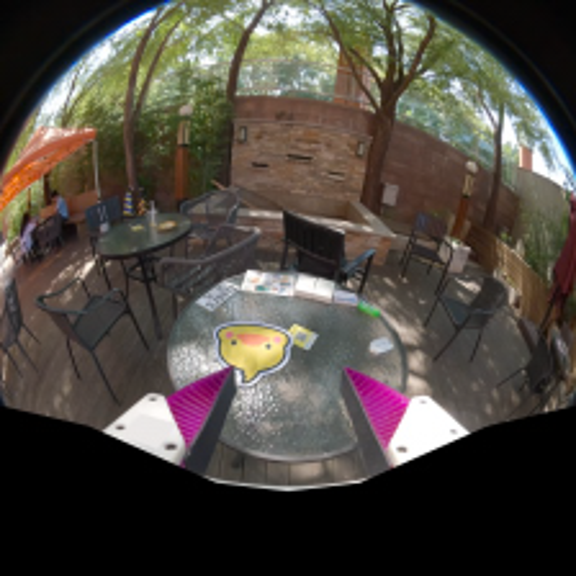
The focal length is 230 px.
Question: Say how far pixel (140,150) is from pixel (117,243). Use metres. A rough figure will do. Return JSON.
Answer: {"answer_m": 3.5}

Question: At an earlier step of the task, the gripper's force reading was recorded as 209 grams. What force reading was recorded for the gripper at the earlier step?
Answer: The recorded force reading was 209 grams.

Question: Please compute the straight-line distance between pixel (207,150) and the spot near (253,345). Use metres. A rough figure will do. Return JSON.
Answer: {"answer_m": 3.7}

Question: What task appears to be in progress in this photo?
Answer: A two-fingered gripper appears to be about to handle the flat items lying on the table.

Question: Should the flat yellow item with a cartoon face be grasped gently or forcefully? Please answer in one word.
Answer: Gently

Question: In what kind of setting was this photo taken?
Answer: An outdoor patio with trees

